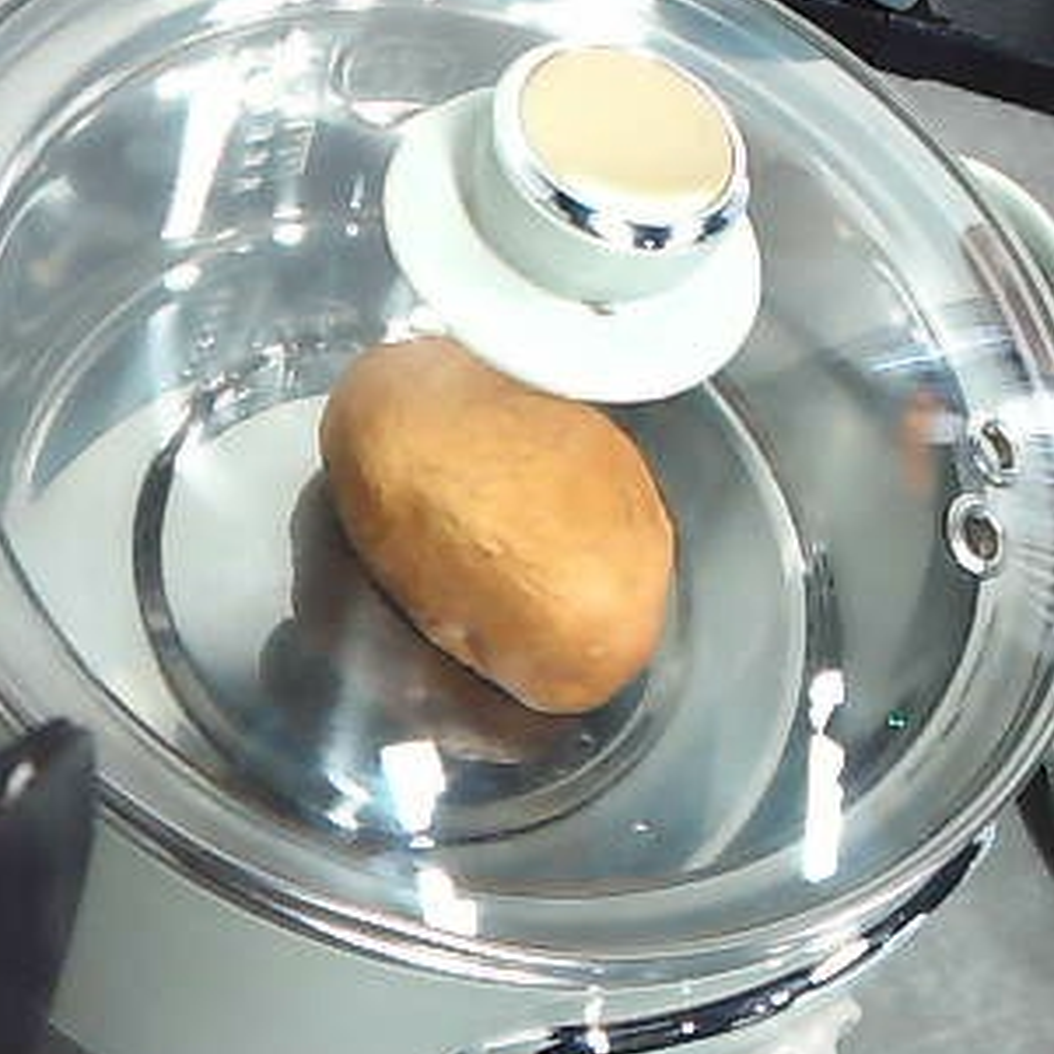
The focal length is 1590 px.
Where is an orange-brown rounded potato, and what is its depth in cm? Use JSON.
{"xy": [502, 512], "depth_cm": 33.3}
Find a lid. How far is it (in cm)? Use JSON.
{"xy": [120, 281], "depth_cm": 35.9}
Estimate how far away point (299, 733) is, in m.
0.358
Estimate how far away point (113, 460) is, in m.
0.371
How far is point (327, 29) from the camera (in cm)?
36.6
